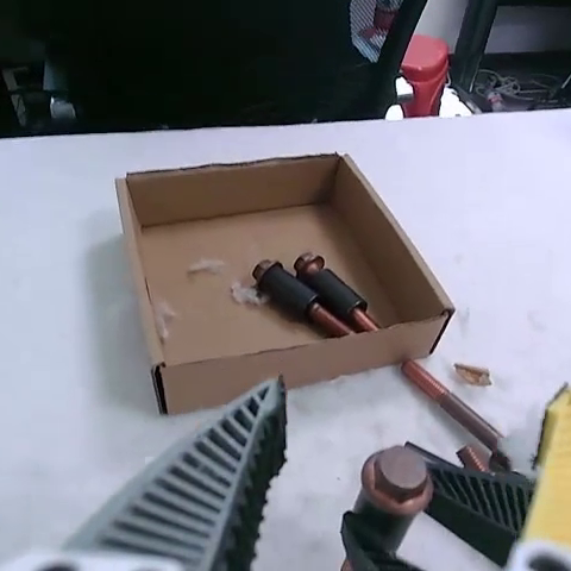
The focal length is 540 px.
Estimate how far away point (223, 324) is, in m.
0.320
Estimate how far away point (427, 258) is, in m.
0.390
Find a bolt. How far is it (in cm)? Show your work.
Position in the image: (400, 466)
Edges: (400, 446), (400, 501)
Size in pixels = 501 − 446 = 55 px
Physical size ≈ 1.6 cm
Distance from the camera = focal length × physical size / size in pixels = 540 × 1.6 / 55 = 15.7 cm
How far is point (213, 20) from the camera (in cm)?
63.8
